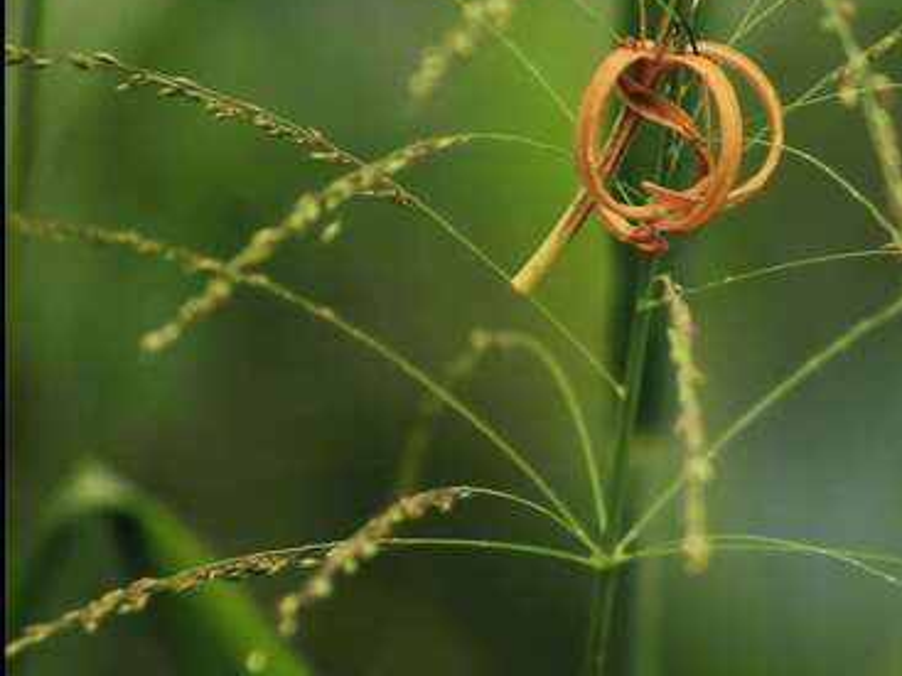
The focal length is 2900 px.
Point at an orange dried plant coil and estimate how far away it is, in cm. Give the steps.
Location: (662, 111)
Opposite edges: (608, 227), (738, 52)
Size in the image = sqrt((738 - 608)^2 + (227 - 52)^2) = 218 px
Real size: about 2.4 cm
Depth = focal length * real size / size in the image = 2900 * 2.4 / 218 = 31.9 cm
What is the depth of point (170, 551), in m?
0.41
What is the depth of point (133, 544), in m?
0.42
